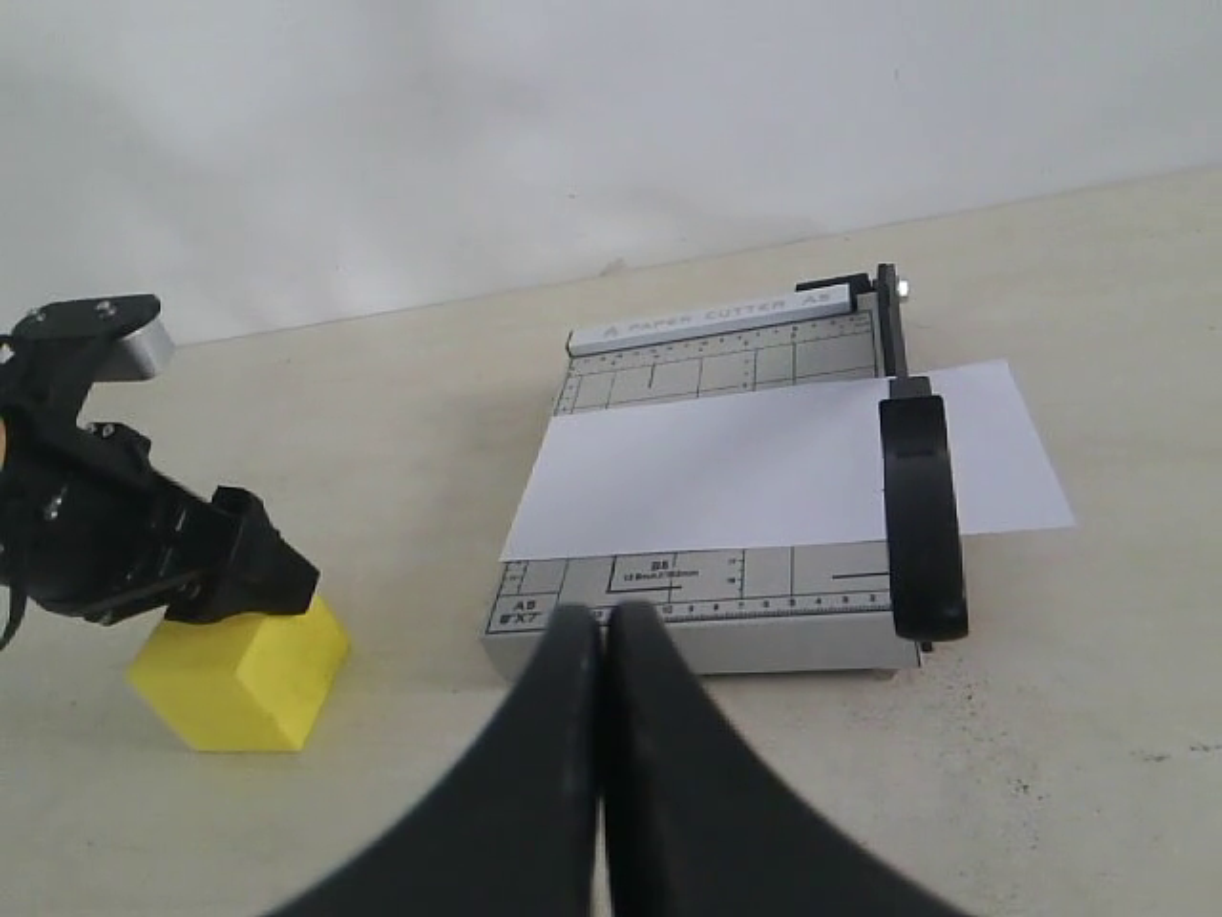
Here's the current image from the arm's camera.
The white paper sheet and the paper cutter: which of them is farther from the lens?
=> the white paper sheet
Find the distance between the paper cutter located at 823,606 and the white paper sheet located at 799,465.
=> 3.2 inches
